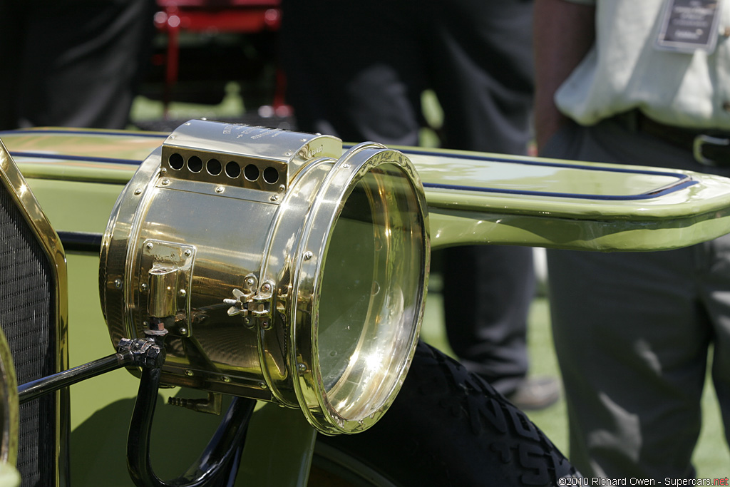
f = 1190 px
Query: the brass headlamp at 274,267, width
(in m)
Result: 0.251 meters
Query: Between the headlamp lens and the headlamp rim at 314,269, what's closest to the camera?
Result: the headlamp rim
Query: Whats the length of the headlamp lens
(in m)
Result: 0.257 meters
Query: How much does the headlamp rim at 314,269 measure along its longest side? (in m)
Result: 0.257 meters
